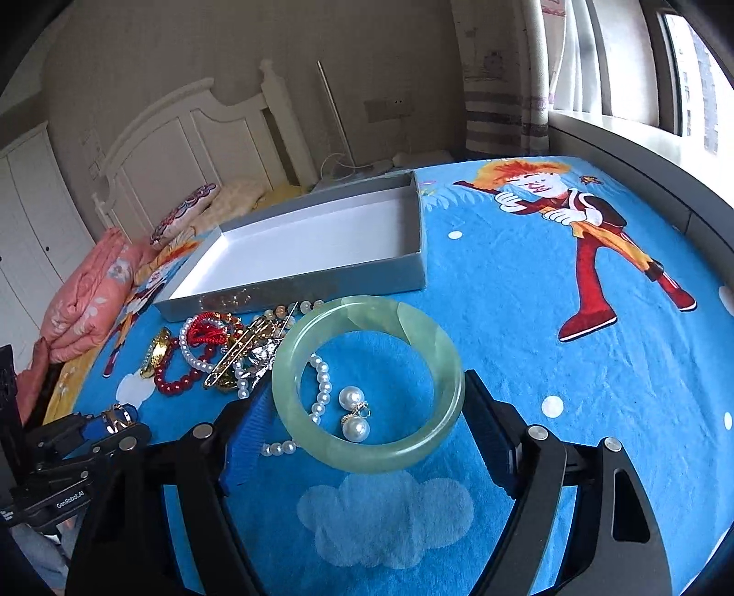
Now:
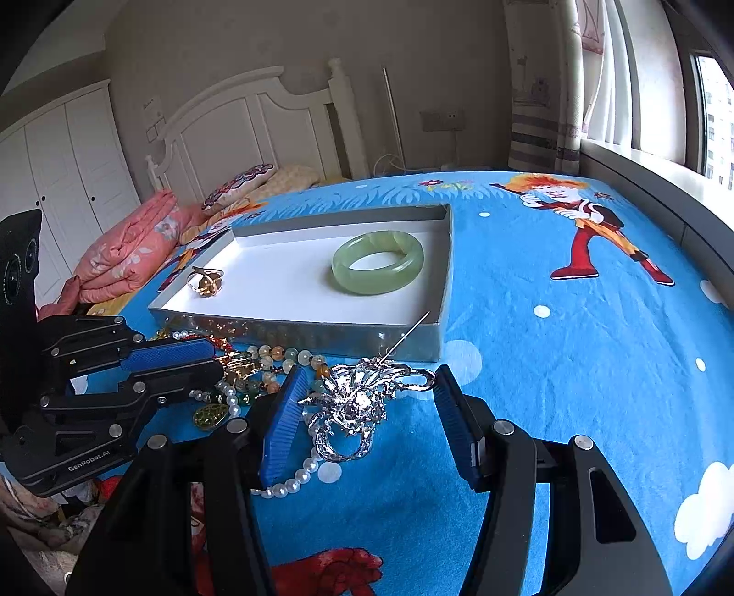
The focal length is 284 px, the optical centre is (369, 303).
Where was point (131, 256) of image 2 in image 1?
[88, 309]
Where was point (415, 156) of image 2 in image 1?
[364, 150]
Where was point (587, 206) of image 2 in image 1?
[579, 200]
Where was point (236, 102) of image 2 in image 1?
[169, 124]
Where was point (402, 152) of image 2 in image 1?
[349, 149]
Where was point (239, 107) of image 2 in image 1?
[173, 129]
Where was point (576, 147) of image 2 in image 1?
[544, 121]
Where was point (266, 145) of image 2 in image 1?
[206, 164]
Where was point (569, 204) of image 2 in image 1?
[556, 200]
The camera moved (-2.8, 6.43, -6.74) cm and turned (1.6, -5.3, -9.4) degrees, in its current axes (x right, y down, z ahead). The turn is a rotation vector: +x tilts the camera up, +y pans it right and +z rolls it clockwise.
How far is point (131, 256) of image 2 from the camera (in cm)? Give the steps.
In image 1: (88, 309)
Lens distortion: too large to triangulate
Depth by eye ≈ 81.6 cm
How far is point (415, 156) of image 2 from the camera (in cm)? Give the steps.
In image 1: (364, 150)
Lens distortion: too large to triangulate
Depth by eye ≈ 105.6 cm
